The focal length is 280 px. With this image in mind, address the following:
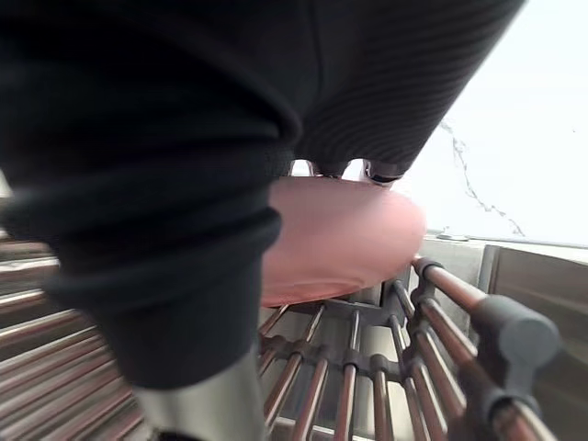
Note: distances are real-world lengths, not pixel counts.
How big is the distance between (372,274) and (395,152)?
54 millimetres

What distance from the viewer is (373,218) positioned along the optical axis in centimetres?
12.2

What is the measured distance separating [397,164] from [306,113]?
4.8 centimetres

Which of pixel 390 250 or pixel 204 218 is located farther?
pixel 390 250

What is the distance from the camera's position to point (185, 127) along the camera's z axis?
0.044 m

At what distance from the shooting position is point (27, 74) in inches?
1.45

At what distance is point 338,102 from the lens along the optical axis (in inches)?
2.86

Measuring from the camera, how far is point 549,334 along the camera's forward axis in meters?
0.066

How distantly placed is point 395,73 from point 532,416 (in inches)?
3.29

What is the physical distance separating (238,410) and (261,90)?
0.229 feet

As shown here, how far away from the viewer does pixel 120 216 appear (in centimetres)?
4.3

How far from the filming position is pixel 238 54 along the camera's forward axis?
0.045 meters

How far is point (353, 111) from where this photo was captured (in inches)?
3.02

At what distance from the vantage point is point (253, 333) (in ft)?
0.212

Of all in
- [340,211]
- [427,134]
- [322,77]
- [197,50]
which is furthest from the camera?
[340,211]

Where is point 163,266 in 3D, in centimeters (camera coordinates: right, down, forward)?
(-2.0, 0.6, 4.6)

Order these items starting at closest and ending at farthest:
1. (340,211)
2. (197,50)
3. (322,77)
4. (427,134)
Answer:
(197,50) < (322,77) < (427,134) < (340,211)

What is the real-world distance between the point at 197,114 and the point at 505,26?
67 millimetres

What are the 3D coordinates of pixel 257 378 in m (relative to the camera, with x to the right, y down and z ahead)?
(-0.007, 0.038, 0.071)

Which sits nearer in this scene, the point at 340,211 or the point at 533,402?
the point at 533,402

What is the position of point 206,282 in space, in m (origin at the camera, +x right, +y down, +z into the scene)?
(-0.014, 0.009, 0.050)

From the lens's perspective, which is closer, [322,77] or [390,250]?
[322,77]

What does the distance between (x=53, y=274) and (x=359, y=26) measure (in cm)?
7.2
